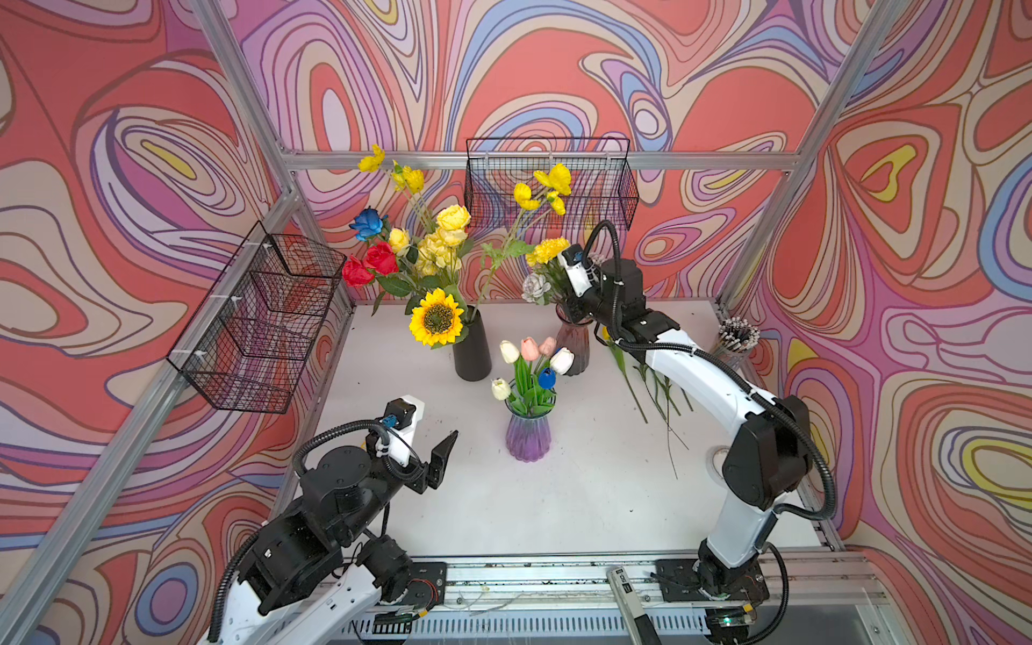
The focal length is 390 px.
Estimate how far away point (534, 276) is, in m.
0.87
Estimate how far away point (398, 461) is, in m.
0.54
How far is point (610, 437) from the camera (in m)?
0.94
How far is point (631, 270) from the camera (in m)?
0.62
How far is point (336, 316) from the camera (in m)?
1.21
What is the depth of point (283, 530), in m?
0.45
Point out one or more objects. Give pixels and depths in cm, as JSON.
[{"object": "sunflower", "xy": [435, 322], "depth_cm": 66.7}, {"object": "purple glass tulip vase", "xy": [527, 441], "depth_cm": 96.5}, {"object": "tulip bunch", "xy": [536, 366], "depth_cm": 77.8}, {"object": "mixed rose bouquet", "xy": [400, 265], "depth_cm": 70.8}, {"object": "black vase", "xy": [472, 353], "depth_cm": 98.6}, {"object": "blue tulip", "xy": [548, 377], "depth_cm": 67.6}]
